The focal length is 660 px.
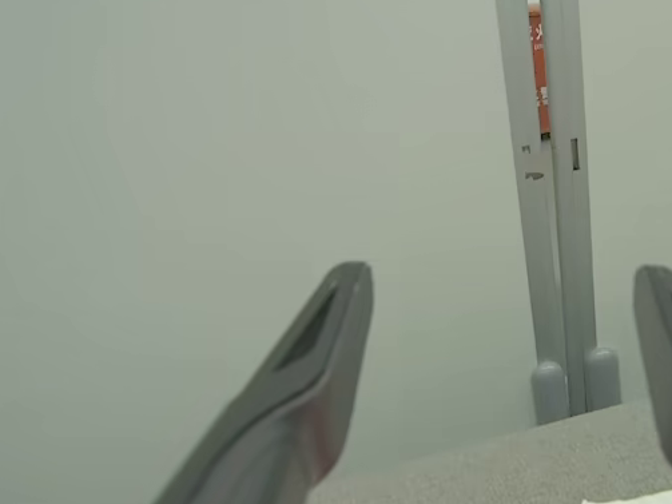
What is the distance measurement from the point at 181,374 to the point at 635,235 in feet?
1.685

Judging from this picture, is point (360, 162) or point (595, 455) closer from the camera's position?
point (595, 455)

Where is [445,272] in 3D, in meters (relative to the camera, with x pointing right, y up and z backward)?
(0.118, -0.022, -0.693)

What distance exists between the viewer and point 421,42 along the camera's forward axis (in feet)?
2.013

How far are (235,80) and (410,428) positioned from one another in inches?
16.71

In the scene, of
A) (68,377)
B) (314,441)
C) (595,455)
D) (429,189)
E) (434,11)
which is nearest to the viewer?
(314,441)

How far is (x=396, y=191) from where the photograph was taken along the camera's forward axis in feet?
2.171

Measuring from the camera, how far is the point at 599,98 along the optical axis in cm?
63.2

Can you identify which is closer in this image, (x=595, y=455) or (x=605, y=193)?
(x=595, y=455)

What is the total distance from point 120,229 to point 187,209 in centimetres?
6.4

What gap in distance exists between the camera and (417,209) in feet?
2.196

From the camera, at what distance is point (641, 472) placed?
375 millimetres

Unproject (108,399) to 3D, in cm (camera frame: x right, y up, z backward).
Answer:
(-22.7, -15.2, -73.3)

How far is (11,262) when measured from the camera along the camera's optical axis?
68.0 centimetres

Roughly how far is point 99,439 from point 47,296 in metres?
0.167

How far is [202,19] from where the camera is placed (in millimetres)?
608

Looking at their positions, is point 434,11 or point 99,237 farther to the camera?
point 99,237

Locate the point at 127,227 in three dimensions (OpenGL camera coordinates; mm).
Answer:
(-191, 22, -671)

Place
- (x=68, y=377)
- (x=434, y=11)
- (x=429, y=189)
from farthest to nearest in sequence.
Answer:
(x=68, y=377), (x=429, y=189), (x=434, y=11)

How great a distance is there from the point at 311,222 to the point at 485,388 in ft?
0.924

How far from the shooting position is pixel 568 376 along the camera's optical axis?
29.40 inches

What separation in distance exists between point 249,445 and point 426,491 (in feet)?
1.232

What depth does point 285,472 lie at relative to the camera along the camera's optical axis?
0.078m
